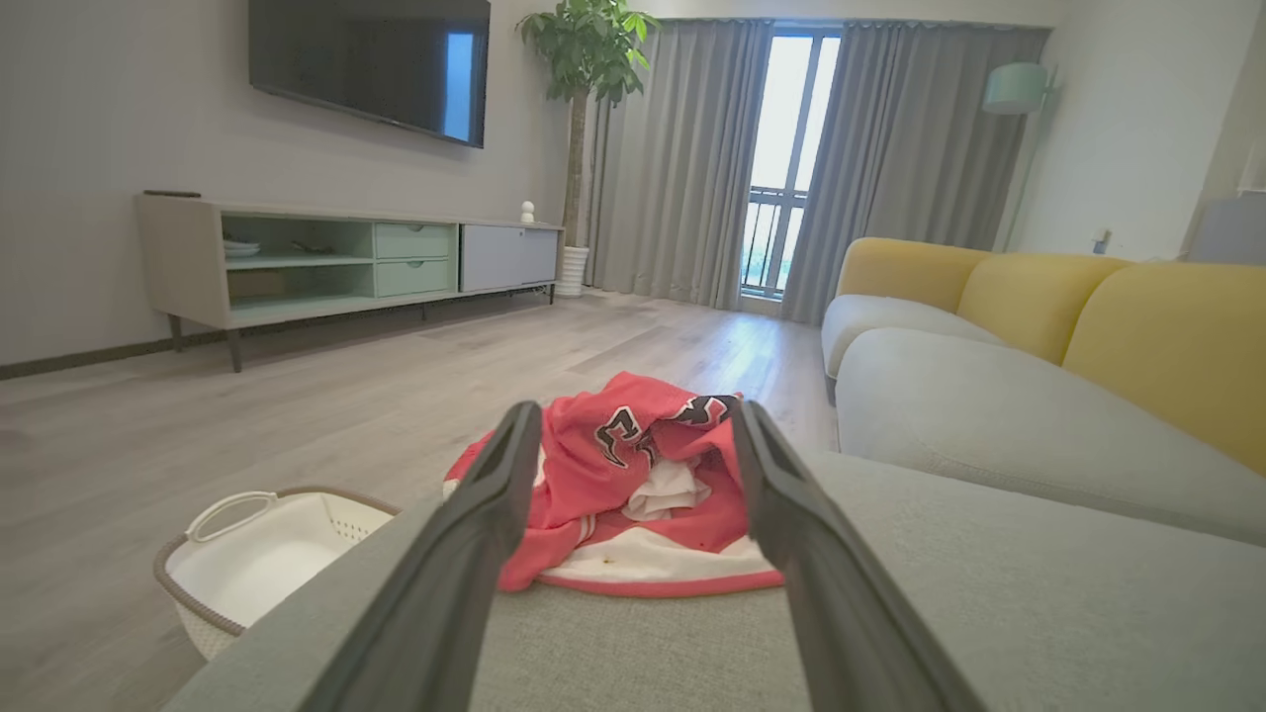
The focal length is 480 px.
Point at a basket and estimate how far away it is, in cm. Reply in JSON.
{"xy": [258, 554], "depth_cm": 66.8}
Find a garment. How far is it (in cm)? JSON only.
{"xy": [644, 476], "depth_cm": 33.3}
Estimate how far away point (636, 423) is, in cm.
32.0
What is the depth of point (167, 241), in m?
1.38
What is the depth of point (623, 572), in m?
0.28
